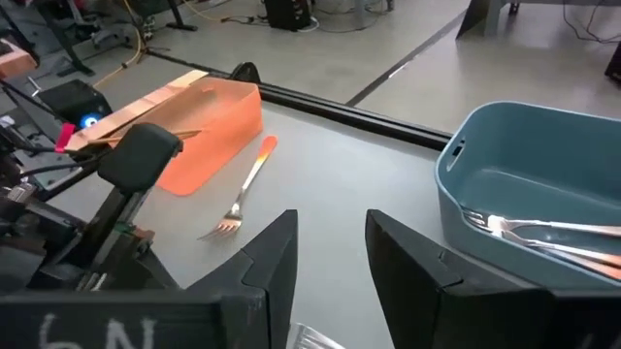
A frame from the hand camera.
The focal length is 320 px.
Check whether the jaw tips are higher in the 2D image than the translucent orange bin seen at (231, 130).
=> no
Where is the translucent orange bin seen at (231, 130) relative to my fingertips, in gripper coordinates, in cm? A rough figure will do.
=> left 12cm, down 4cm, forward 33cm
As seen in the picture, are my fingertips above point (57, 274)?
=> yes
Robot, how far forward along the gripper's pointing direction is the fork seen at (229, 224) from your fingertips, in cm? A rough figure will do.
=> 21cm
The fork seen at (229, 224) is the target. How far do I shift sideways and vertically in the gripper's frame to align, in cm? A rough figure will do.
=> left 10cm, down 12cm
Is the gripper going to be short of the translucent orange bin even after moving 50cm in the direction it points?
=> no
